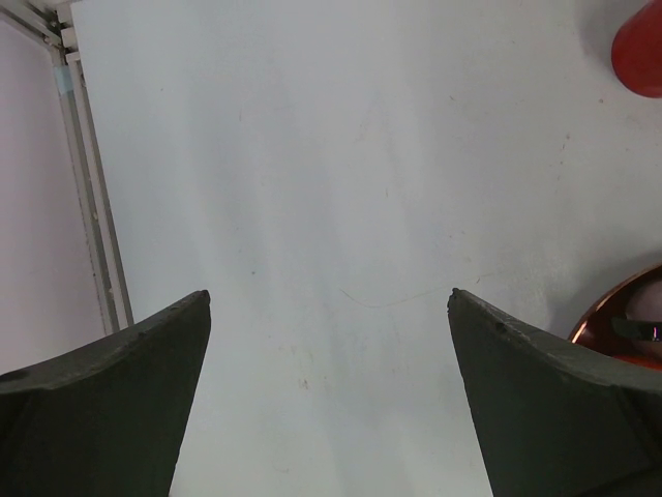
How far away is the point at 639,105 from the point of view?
388 mm

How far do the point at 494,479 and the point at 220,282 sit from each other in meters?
0.362

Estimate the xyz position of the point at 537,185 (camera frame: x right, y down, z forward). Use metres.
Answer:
(0.202, -0.059, 0.397)

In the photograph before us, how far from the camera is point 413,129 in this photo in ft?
1.350

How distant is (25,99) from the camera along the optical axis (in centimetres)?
43.5

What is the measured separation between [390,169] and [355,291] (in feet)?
0.426

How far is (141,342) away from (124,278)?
399mm

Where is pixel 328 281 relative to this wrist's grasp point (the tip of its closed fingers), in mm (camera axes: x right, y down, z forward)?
(-3, 19, 268)

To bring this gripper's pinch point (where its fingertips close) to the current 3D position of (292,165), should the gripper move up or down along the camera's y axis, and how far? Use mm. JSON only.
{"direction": "up", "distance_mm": 102}

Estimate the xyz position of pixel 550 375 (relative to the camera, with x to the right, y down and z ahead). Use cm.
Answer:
(4.3, 2.6, 7.9)

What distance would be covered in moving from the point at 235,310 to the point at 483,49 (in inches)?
14.57

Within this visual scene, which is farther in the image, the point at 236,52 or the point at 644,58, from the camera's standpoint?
the point at 236,52

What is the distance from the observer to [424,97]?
41.1 centimetres

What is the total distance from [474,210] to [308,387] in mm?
248

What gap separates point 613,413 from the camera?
0.201ft

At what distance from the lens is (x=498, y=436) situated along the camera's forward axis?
0.344ft

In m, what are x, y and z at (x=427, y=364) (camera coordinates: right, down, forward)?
(0.095, 0.120, 0.404)

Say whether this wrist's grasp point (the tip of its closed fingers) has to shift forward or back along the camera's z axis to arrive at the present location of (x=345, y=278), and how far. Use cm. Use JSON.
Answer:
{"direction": "forward", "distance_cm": 26.6}

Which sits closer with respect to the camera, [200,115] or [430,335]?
[430,335]

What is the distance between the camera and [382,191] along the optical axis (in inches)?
16.28

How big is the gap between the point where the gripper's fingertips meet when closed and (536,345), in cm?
7.6

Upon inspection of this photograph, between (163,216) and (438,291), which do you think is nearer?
(438,291)

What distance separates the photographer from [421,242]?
0.408 meters

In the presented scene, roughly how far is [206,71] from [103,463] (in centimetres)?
43.6

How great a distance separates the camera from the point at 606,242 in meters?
0.388
